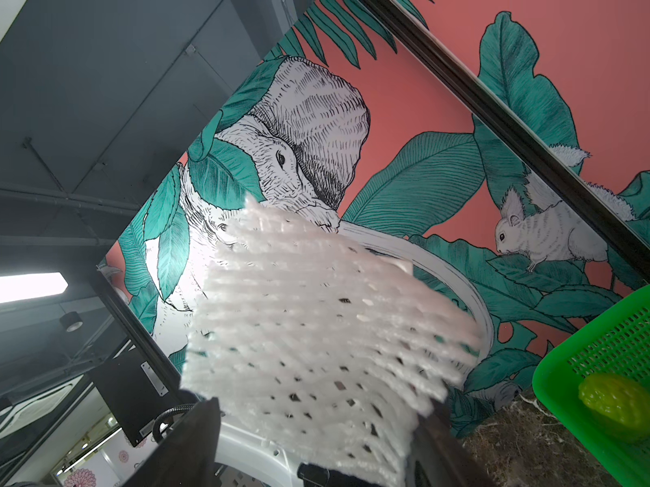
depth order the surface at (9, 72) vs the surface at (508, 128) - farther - The surface at (9, 72).
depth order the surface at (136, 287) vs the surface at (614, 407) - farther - The surface at (136, 287).
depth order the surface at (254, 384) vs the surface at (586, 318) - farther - The surface at (586, 318).
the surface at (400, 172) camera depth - 652 mm.
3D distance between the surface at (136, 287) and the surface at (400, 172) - 754 mm.
